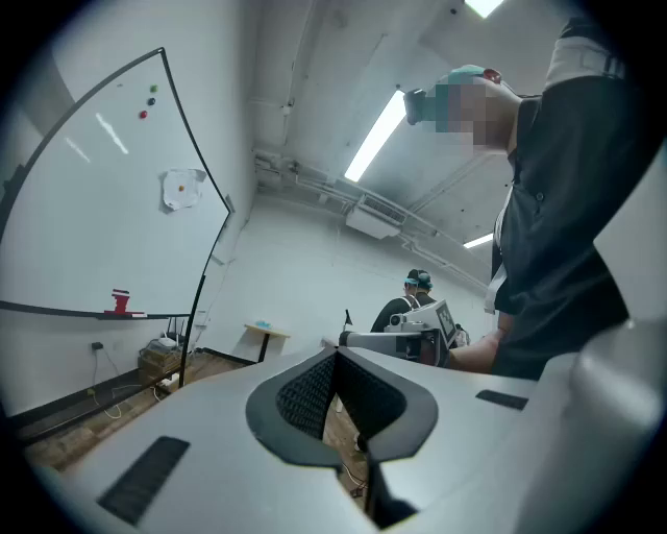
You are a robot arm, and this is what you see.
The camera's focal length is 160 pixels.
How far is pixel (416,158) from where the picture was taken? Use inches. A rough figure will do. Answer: 73
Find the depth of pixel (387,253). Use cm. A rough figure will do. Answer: 345
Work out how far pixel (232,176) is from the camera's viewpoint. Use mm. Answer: 1647
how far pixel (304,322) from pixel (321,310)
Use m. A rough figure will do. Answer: 0.36
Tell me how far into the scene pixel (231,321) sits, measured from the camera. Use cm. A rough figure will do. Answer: 219
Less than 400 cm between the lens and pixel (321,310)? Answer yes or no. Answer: yes
